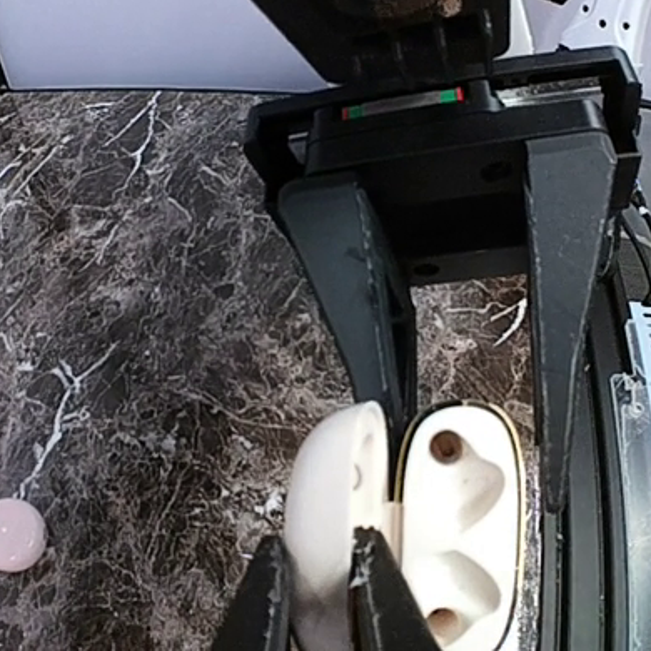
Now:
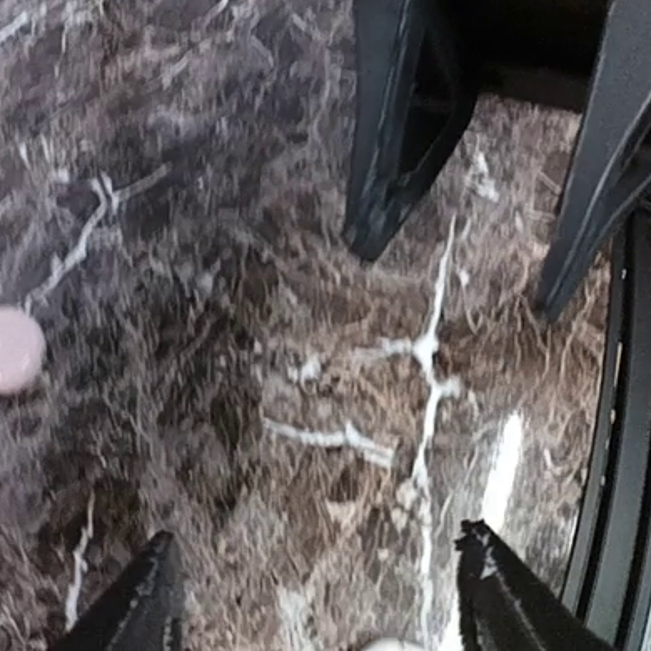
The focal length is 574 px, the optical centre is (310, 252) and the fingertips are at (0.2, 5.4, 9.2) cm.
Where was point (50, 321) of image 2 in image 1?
[44, 502]
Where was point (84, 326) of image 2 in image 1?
[73, 501]
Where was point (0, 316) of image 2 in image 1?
[0, 504]
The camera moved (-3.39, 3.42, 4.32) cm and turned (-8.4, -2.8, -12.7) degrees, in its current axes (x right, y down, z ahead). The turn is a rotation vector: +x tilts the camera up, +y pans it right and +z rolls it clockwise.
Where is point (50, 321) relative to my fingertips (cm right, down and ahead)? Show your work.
Match in image 1: (44, 502)
Lens distortion: too large to triangulate
Depth ≈ 31.0 cm
Right of the camera ≈ -15.1 cm
Down from the camera ≈ 4.0 cm
Offset = (right, down, depth) - fingertips = (-15.1, 4.0, 31.0) - (0.2, 5.4, 9.2) = (-15.3, -1.4, 21.8) cm
If I closed now, would that point be between the fingertips? no
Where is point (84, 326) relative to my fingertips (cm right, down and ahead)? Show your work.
Match in image 1: (73, 501)
Lens distortion: too large to triangulate
Depth ≈ 31.0 cm
Right of the camera ≈ -13.0 cm
Down from the camera ≈ 4.2 cm
Offset = (right, down, depth) - fingertips = (-13.0, 4.2, 31.0) - (0.2, 5.4, 9.2) = (-13.2, -1.2, 21.8) cm
If I closed now, would that point be between the fingertips? no
